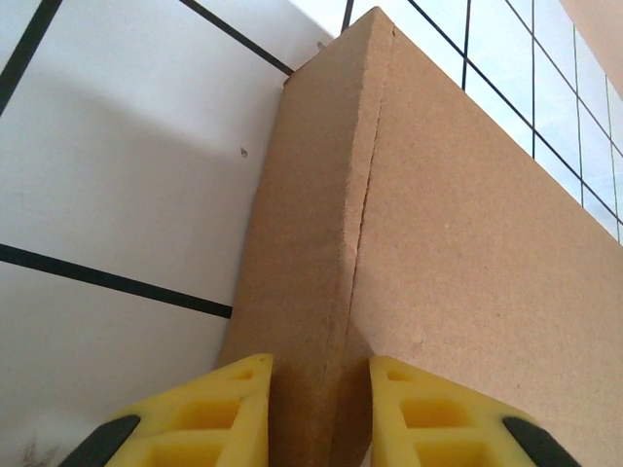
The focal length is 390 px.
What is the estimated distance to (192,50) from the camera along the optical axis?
13.4 centimetres

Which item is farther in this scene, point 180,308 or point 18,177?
point 180,308

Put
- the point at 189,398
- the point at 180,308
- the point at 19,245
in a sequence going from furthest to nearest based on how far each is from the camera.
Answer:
the point at 180,308
the point at 19,245
the point at 189,398

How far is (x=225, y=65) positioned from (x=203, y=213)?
57 millimetres

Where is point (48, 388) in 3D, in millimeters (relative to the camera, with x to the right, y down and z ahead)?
(-65, 38, 95)

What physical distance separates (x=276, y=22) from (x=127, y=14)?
61 millimetres

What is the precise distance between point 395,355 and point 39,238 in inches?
3.78

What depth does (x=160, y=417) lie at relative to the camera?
0.07 meters

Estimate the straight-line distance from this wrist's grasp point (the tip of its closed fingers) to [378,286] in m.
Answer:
0.03

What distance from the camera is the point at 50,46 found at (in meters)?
0.11

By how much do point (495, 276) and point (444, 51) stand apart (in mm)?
170

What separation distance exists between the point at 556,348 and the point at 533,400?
3.0cm

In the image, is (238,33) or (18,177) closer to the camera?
(18,177)

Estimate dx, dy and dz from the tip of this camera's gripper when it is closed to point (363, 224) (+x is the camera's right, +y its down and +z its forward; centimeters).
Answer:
(1.2, -3.7, 0.4)

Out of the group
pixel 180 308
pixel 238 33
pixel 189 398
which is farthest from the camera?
pixel 238 33

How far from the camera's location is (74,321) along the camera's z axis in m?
0.10

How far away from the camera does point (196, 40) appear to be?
0.443 feet

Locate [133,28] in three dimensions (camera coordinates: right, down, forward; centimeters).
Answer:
(-5.6, -6.6, 12.2)

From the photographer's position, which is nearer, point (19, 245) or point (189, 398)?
point (189, 398)

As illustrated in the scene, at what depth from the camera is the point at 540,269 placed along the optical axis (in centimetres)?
15.7

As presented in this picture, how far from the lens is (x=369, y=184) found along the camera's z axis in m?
0.10

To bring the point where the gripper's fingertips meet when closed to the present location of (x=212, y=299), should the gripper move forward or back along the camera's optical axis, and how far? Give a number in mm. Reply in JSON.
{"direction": "forward", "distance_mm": 31}

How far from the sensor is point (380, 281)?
0.10 meters

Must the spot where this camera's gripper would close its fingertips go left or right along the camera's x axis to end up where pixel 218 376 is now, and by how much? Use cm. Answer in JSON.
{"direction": "left", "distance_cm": 2.0}

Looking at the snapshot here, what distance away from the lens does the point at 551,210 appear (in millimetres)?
174

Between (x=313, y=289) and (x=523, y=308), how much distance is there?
0.09 metres

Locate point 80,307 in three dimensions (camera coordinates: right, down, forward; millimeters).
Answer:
(-61, 19, 102)
